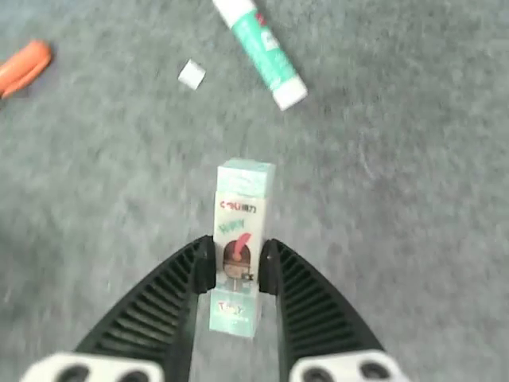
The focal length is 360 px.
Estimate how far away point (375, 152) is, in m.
0.25
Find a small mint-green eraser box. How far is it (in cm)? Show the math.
Pixel: (242, 207)
Endpoints: (214, 244), (260, 250)
Size in pixels = √((260 − 214)² + (250 − 244)²) = 46 px
Actual size ≈ 1.6 cm
Depth = focal length × actual size ÷ size in pixels = 360 × 1.6 ÷ 46 = 12.5 cm
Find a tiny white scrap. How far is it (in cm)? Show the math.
Pixel: (192, 73)
Endpoints: (185, 85), (199, 64)
Size in pixels = √((199 − 185)² + (85 − 64)²) = 25 px
Actual size ≈ 1.6 cm
Depth = focal length × actual size ÷ size in pixels = 360 × 1.6 ÷ 25 = 23.0 cm
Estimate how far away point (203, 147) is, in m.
0.25
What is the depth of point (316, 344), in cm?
8.5
